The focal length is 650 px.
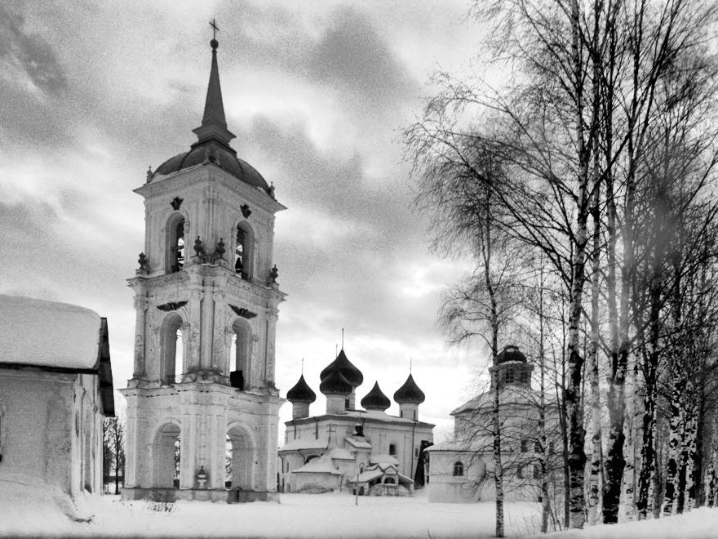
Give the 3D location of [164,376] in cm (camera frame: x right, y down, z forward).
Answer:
(-1066, 587, 3572)

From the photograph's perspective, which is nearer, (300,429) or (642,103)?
(642,103)

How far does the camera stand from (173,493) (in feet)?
107

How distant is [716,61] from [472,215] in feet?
16.1

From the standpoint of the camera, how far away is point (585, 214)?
10110 millimetres

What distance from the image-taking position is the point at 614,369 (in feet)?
37.2

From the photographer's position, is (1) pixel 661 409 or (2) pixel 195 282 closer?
(1) pixel 661 409

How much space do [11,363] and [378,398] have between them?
224 feet

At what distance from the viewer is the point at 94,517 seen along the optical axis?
42.4ft

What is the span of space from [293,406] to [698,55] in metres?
69.6

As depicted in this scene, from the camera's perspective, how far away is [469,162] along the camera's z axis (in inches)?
439

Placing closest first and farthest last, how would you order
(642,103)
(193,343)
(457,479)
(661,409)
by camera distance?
(642,103) → (661,409) → (193,343) → (457,479)

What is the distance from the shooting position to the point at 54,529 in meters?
11.1

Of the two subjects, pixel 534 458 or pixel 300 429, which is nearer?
pixel 534 458

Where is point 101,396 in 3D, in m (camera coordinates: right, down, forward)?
(-8.74, 4.31, 22.16)

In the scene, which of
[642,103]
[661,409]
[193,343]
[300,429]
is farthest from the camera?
[300,429]

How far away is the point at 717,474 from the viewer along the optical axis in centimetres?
3725

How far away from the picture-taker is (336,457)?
2554 inches

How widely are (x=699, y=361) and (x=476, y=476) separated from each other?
33.7m

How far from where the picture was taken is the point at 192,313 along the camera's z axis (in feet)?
112

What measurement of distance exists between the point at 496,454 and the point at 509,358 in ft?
14.5

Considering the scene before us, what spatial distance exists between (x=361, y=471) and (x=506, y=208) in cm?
5768

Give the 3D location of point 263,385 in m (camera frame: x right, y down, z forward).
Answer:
(-5.42, 6.62, 37.16)
